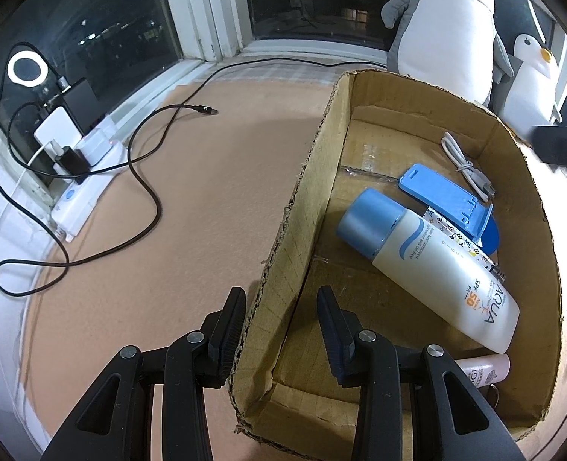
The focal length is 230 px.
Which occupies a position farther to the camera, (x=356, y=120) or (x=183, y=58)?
(x=183, y=58)

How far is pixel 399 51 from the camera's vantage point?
22.6 centimetres

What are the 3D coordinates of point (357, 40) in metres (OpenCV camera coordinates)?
(0.147, -0.374, 0.322)

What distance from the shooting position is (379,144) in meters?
0.190

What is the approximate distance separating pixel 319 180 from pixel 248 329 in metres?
0.088

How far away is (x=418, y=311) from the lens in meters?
0.117

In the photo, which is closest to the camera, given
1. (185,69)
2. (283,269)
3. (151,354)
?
(151,354)

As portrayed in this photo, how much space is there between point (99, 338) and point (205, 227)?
12.8 centimetres

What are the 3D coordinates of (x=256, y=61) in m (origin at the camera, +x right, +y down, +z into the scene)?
(-0.051, -0.317, 0.347)

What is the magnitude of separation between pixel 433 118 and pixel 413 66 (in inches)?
5.02

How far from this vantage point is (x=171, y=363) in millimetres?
59

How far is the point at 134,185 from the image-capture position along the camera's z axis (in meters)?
0.199

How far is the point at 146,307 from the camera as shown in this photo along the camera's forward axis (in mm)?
136

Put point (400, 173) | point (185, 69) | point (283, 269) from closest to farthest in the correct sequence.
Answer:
1. point (283, 269)
2. point (400, 173)
3. point (185, 69)

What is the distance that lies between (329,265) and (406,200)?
8.0cm

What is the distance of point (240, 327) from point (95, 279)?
6.17 inches

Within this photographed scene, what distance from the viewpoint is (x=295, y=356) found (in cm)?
11.3

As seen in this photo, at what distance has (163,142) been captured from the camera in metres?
0.231

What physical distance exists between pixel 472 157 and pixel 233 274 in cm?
26.8

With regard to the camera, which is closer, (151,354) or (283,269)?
(151,354)

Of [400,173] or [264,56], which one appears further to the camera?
[264,56]

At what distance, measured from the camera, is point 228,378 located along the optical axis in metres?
0.061

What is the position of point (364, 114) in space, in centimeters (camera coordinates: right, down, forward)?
(8.4, -12.0, 20.7)
